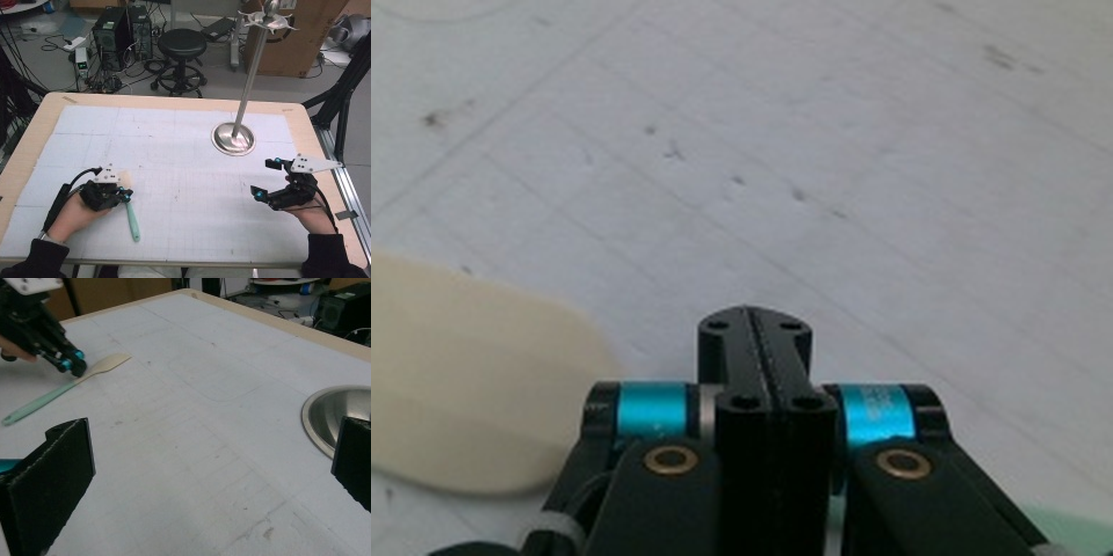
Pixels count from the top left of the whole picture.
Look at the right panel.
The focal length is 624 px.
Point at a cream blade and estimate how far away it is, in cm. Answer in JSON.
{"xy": [426, 382], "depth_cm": 12.2}
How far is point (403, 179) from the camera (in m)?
0.142
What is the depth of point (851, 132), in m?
0.152
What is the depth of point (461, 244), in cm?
13.5
